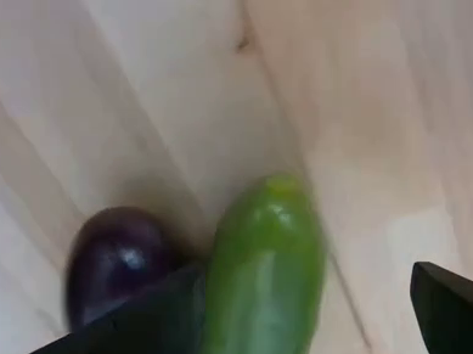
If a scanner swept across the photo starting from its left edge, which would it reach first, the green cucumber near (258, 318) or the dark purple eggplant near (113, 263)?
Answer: The dark purple eggplant.
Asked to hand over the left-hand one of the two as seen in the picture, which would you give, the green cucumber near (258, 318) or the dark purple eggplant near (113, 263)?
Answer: The dark purple eggplant.
